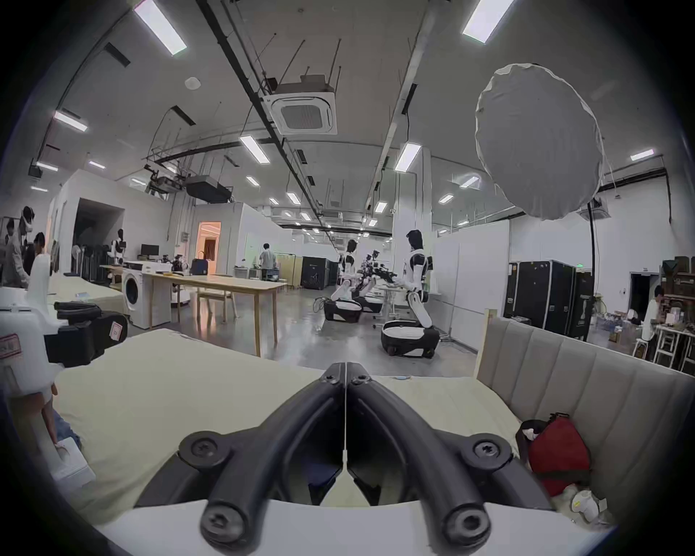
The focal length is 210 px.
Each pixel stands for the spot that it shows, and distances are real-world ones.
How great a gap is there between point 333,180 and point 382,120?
4228 mm

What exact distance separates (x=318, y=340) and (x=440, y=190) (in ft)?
25.725

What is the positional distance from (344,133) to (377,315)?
5.309 meters

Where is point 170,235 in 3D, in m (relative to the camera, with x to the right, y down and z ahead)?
(-6.535, -1.580, 5.609)

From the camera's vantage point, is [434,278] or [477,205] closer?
[434,278]

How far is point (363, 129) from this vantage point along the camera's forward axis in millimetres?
4930

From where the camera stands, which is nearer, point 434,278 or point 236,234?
point 434,278

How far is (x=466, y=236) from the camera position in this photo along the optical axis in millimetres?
2742

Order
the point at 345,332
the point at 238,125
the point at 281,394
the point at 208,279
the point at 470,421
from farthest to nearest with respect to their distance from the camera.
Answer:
1. the point at 238,125
2. the point at 345,332
3. the point at 208,279
4. the point at 281,394
5. the point at 470,421

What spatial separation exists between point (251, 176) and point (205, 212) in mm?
2607

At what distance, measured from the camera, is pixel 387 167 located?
21.286 ft

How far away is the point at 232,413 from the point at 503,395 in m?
1.056

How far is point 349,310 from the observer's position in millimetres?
3706

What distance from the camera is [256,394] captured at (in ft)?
2.165

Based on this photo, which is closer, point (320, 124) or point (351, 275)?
point (320, 124)

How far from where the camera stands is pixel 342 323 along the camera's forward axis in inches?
149.64

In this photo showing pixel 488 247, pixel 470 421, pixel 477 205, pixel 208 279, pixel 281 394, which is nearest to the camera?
pixel 470 421

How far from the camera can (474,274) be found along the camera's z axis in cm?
253.8

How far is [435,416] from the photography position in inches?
23.76

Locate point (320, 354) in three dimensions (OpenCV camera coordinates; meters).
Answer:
(-0.312, 0.871, 2.243)

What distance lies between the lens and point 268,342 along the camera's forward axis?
236.7 cm

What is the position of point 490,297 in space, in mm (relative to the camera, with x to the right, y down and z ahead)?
(1820, 242, 2203)

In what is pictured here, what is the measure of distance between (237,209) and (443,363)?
7484 mm
